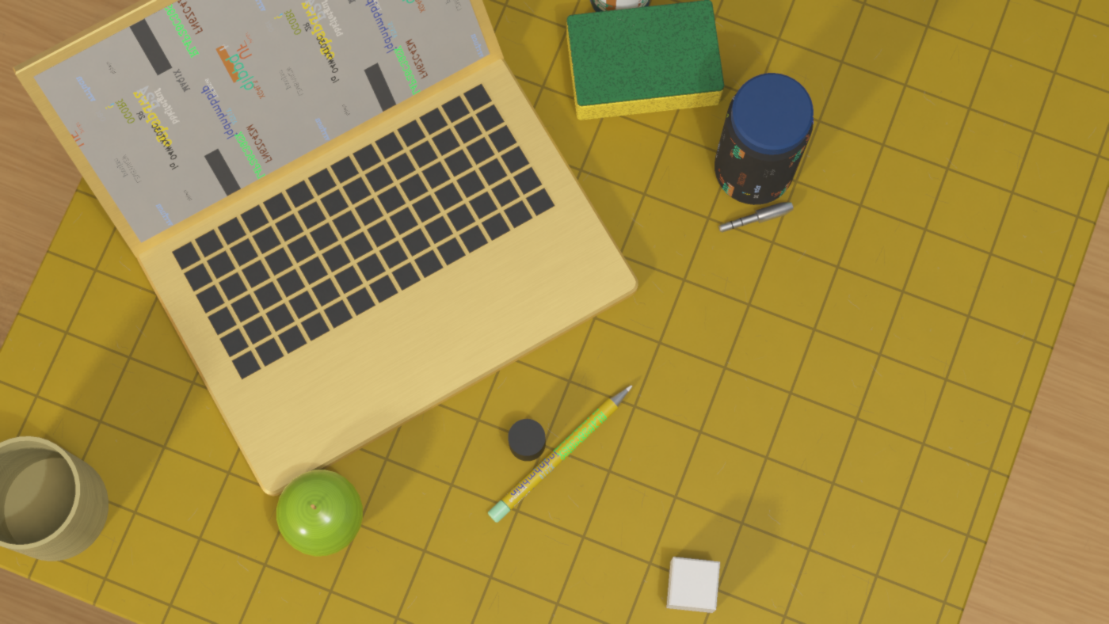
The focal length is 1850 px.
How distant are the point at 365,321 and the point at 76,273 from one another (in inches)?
8.71

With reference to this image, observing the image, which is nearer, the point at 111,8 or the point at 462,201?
the point at 462,201

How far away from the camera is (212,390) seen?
134.2cm

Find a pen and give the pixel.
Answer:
[557, 456]

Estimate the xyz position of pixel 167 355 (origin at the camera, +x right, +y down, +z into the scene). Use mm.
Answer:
(-285, 32, 1360)

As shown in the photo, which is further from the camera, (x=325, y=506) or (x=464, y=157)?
(x=464, y=157)

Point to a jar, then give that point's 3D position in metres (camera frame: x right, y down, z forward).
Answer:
(764, 138), at (0.143, -0.118, 1.259)

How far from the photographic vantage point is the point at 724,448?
1.34m

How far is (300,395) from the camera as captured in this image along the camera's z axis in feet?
4.40

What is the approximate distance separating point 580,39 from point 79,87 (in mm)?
367

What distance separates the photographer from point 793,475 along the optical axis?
1338mm

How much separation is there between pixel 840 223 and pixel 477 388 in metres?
0.30

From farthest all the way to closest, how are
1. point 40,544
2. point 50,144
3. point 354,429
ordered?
point 50,144, point 354,429, point 40,544

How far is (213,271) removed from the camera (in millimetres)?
1361

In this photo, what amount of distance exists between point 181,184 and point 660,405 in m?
0.38

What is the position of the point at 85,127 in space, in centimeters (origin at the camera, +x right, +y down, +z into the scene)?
(-32.3, -12.7, 127.2)

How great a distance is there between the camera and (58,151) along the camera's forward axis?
207.8cm

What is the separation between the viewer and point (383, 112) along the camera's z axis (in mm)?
1382

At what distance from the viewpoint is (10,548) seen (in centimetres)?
124.7
